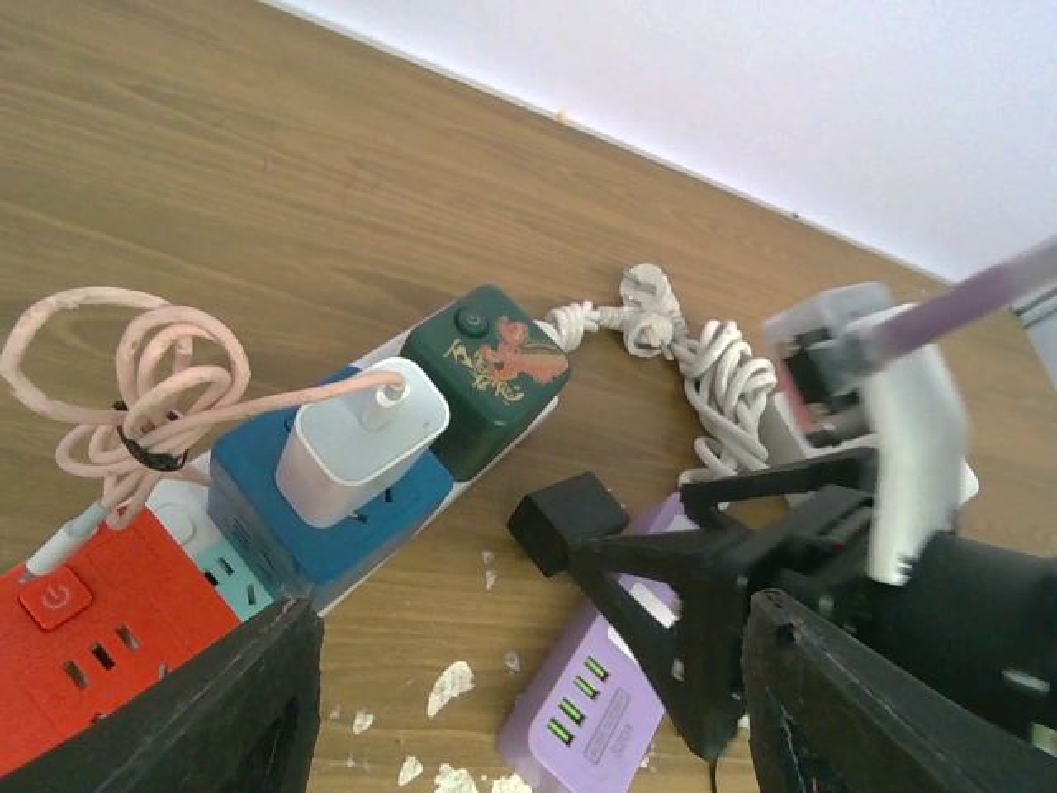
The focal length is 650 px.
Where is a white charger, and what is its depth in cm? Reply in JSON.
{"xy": [354, 441], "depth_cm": 17.2}
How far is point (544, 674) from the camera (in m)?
0.289
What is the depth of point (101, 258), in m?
0.305
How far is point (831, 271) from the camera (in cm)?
60.8
